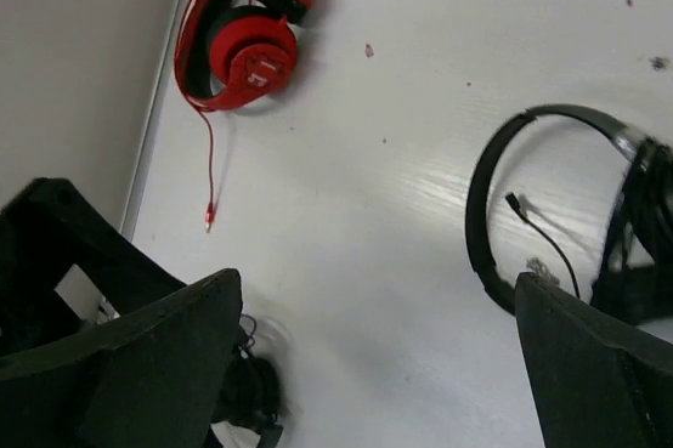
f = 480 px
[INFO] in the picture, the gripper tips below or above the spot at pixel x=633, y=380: above
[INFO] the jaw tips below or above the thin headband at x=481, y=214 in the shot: below
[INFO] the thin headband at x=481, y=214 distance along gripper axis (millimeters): 164
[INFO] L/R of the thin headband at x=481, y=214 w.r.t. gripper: right
